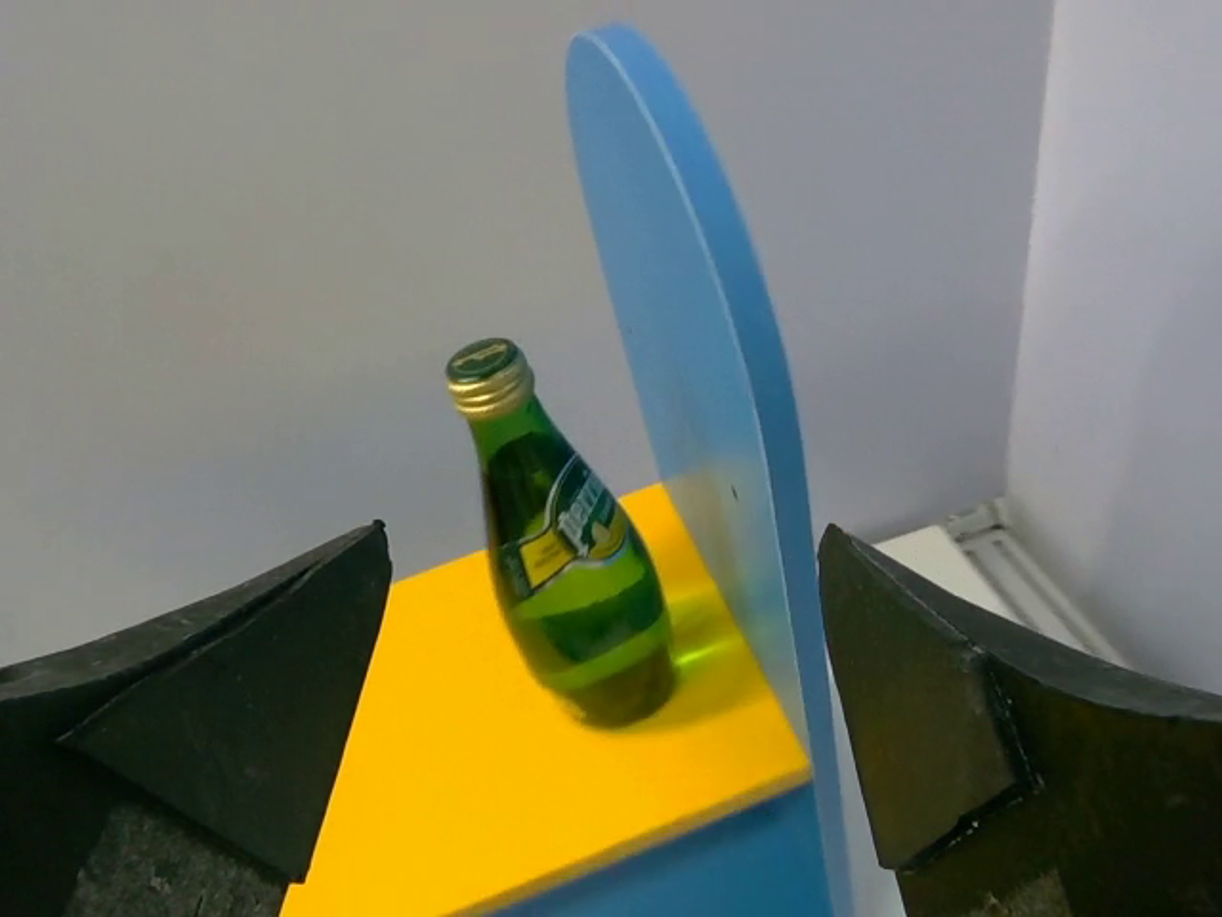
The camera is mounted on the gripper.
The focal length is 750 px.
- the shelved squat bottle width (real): 2.1 inches
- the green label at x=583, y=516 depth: 10.9 inches
